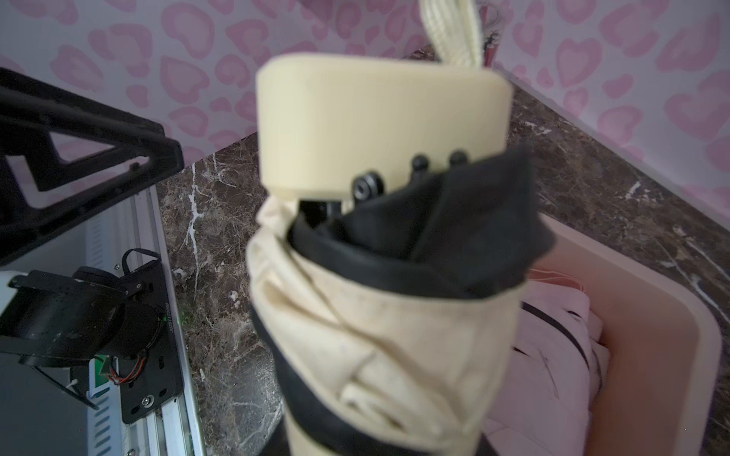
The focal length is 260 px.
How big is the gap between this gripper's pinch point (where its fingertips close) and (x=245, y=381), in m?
0.308

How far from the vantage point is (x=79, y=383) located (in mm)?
342

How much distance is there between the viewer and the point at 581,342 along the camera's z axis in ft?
0.649

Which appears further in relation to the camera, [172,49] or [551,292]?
[172,49]

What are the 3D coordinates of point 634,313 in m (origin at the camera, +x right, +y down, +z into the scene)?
(0.228, 0.066, 0.213)

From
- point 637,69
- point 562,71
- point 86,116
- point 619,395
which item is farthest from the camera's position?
point 562,71

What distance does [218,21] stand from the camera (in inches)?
16.46

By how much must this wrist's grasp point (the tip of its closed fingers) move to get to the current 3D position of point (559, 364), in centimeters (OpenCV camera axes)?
(14.2, 4.3, 9.6)

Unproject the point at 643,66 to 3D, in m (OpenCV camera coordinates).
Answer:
(0.411, -0.221, 0.371)

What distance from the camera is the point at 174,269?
409mm

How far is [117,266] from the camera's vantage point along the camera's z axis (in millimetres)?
417

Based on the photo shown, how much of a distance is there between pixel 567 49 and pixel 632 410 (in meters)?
0.510

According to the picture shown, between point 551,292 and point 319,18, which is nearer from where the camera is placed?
point 551,292

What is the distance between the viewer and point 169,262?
0.416 meters

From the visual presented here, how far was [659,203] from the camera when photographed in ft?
1.218

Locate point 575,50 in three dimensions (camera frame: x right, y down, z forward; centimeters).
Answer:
(36.3, -28.4, 43.4)

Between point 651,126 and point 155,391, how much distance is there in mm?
791

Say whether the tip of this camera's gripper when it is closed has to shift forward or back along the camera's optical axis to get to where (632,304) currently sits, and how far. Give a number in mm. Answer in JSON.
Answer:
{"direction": "forward", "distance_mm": 117}

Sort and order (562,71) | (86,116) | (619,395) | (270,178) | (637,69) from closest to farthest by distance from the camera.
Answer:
(270,178) < (86,116) < (619,395) < (637,69) < (562,71)

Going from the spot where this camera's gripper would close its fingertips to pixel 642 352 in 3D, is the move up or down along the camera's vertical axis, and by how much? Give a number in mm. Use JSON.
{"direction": "down", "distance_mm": 44}

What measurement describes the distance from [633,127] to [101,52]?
0.832 m

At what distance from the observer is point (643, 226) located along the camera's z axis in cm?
35.9

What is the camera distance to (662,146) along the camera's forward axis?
1.286ft

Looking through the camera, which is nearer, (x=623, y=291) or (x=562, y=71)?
(x=623, y=291)

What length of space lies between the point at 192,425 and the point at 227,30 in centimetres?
55.2

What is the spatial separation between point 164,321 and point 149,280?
0.252 ft

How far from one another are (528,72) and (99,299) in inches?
29.63
